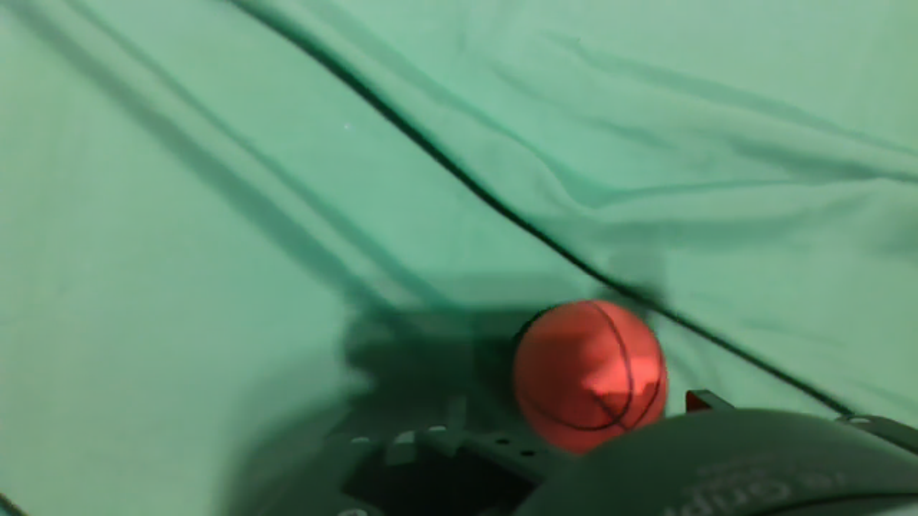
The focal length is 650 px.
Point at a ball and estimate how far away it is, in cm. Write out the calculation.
Location: (591, 381)
Endpoints: (519, 403), (656, 341)
Size in pixels = √((656 - 519)² + (403 - 341)²) = 150 px
Actual size ≈ 5.7 cm
Distance = focal length × actual size / size in pixels = 650 × 5.7 / 150 = 24.7 cm
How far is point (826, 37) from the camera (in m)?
0.30
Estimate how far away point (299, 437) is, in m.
0.27
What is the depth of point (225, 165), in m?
0.26
